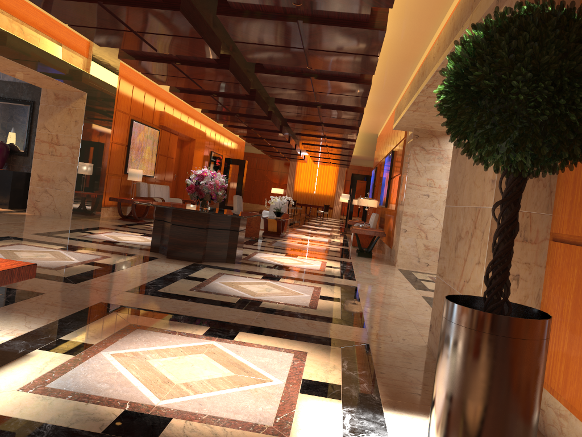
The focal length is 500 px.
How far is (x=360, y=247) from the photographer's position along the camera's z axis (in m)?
11.0

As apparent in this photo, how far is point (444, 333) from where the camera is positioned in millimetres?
1952

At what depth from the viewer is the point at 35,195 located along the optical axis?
430 inches

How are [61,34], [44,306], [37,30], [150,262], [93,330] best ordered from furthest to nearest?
[61,34] → [37,30] → [150,262] → [44,306] → [93,330]

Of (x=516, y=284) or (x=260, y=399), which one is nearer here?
(x=260, y=399)

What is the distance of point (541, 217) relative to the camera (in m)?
2.94

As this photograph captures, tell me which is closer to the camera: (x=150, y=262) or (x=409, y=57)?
(x=150, y=262)

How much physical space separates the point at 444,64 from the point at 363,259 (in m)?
5.63

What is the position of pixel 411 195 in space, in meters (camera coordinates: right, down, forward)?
(2.36, -0.06, 9.84)

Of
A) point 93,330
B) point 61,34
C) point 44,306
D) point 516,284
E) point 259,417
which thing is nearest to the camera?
point 259,417

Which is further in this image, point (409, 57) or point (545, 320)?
point (409, 57)

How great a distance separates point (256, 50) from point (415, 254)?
492 cm

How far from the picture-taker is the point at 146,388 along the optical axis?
8.73ft

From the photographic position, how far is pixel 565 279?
8.61 ft

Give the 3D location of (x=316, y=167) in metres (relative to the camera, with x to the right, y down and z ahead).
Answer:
(1.74, -2.11, 34.55)

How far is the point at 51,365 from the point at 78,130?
896 centimetres

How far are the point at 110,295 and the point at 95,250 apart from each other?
2713 mm

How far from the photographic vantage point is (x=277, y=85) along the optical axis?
400 inches

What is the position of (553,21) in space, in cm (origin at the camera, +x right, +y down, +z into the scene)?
(87, -59, 167)

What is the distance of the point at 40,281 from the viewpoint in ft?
15.6

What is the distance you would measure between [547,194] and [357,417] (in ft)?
5.47

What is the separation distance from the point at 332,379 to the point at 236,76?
25.8 feet

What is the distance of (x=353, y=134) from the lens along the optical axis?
619 inches
